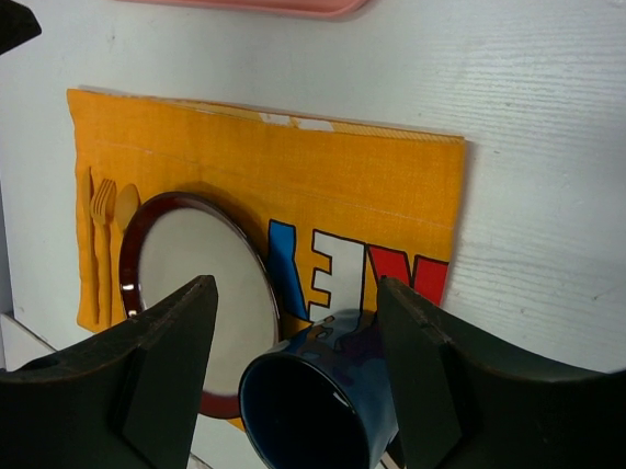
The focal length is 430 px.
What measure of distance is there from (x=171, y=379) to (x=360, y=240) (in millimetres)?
200

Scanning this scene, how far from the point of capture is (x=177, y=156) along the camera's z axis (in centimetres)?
36.7

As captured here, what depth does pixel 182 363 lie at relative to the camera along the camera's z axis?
0.108 metres

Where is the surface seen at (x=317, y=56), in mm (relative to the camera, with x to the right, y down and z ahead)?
(3, -119, 284)

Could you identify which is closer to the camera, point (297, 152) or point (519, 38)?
point (519, 38)

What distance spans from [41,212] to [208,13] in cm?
37.6

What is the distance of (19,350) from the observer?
666 mm

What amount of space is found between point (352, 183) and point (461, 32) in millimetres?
105

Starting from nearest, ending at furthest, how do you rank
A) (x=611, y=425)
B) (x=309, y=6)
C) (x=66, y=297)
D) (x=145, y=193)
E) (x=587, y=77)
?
1. (x=611, y=425)
2. (x=587, y=77)
3. (x=309, y=6)
4. (x=145, y=193)
5. (x=66, y=297)

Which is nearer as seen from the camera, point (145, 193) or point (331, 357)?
point (331, 357)

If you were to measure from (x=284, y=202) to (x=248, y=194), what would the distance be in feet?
0.113

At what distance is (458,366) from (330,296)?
23.9 centimetres

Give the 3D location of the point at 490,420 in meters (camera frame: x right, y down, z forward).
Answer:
(0.025, 0.026, 0.062)

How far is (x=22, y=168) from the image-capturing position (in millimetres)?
551

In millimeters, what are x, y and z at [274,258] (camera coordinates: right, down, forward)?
(-30, 18, 330)

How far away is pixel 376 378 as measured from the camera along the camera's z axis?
24.3cm

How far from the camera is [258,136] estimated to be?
0.314 m

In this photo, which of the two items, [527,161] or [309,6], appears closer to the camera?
[527,161]

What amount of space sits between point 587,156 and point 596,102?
26 mm

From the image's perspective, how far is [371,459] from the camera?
0.219 m

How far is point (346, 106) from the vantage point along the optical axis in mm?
281

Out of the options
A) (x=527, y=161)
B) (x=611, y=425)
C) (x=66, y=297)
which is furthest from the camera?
(x=66, y=297)

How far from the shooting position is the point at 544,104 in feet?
0.727
